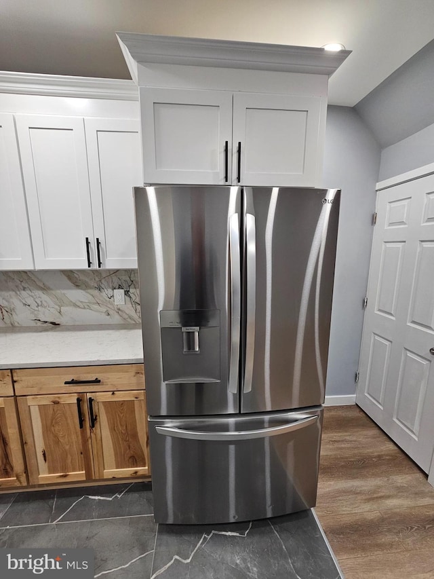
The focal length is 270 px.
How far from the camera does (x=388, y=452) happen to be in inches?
83.0

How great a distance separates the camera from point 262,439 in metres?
1.39

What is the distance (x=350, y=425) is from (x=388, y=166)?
2287 millimetres

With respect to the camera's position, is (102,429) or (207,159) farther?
(102,429)

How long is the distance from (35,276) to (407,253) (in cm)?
280

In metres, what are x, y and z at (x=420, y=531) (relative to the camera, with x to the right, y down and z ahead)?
(1.17, 1.39, 1.53)

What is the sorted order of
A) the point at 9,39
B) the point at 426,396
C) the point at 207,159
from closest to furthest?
the point at 207,159, the point at 9,39, the point at 426,396

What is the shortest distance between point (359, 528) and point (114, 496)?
4.95 ft

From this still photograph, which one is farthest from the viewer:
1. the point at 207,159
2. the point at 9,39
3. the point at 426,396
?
the point at 426,396

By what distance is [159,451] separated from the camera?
1.37 m

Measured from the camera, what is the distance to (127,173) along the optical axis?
5.47ft

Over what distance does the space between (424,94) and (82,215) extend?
235cm

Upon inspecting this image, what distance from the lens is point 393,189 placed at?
2137 millimetres

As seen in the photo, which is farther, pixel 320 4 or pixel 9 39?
pixel 9 39

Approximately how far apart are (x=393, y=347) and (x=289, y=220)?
1.66 m

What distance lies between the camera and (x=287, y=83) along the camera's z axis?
127 cm

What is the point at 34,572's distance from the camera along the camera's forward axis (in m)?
1.21

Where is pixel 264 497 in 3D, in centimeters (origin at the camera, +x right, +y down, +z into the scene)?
(26, 116, 147)

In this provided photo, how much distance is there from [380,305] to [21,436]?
2.78 meters

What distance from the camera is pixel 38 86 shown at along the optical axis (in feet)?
4.99

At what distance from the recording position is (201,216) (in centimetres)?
118

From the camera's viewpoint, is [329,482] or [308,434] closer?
[308,434]

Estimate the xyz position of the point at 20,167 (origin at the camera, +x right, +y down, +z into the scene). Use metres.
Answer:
(-1.18, -0.73, 1.59)
